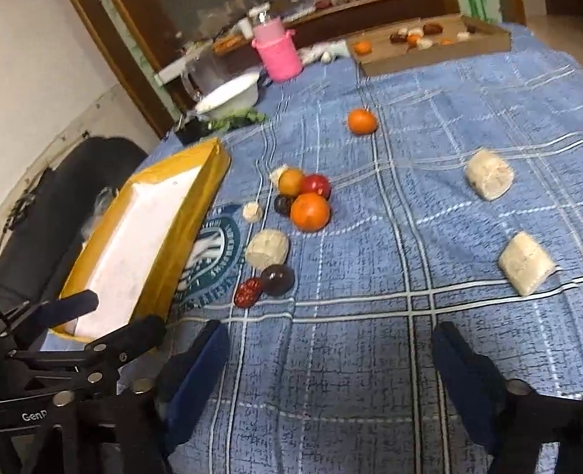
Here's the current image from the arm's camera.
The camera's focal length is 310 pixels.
Please compare pixel (208, 258) and the red date located at (248, 291) and say which is nearer to the camera.
the red date located at (248, 291)
Pixel (150, 419) — depth, in centimeters?
6.5 cm
Less than 10 cm between the lens and pixel (559, 179)?
no
How far is it from pixel (253, 145) over to the red date located at (248, 291), in centimeters?
27.0 cm
how far away is pixel (150, 419) from pixel (149, 137)
(Unit: centimeters)
182.1 cm
Give the 3D distance separating pixel (559, 179) and pixel (208, 258). (Unit: centimeters)
35.1 cm
